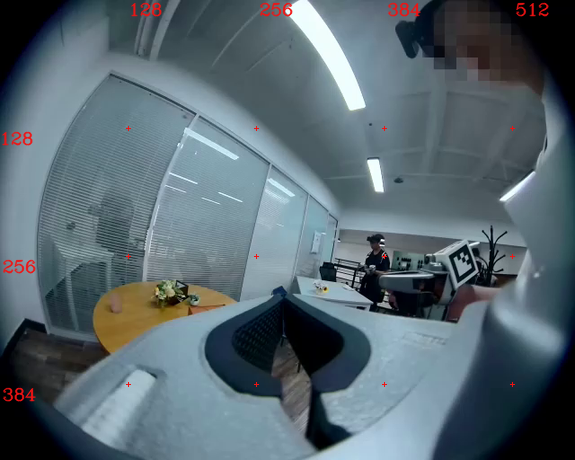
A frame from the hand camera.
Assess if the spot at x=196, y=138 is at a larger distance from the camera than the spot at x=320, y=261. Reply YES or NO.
NO

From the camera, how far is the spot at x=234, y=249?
Around 1.53 m.

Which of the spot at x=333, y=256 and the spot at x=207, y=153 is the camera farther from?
I think the spot at x=333, y=256.

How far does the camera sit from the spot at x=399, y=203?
Somewhere near 3.54 m.

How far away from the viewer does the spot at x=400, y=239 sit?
Maybe 3.74 m.

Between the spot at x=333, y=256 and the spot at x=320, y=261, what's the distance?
Looks like 0.91 m.

